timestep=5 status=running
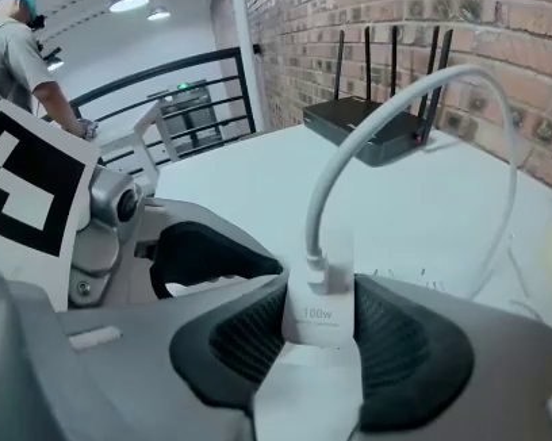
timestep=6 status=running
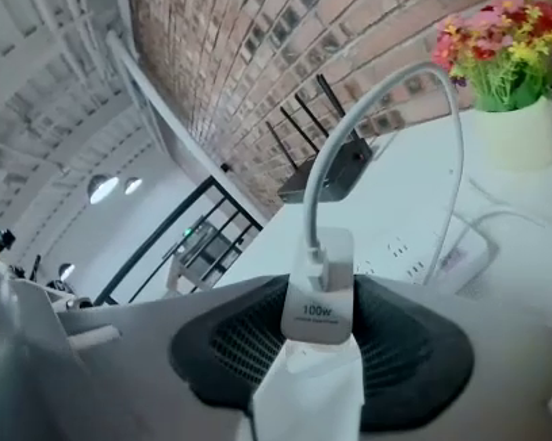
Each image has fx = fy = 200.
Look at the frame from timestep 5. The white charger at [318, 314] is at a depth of 10.6 centimetres.
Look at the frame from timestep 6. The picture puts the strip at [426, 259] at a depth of 15.4 centimetres.
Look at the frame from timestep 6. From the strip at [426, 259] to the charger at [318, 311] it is 12.3 centimetres.
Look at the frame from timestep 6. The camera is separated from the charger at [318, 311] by 10.4 centimetres.
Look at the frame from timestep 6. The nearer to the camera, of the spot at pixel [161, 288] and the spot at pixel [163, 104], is the spot at pixel [161, 288].
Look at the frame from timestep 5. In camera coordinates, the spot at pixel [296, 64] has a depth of 82.4 centimetres.
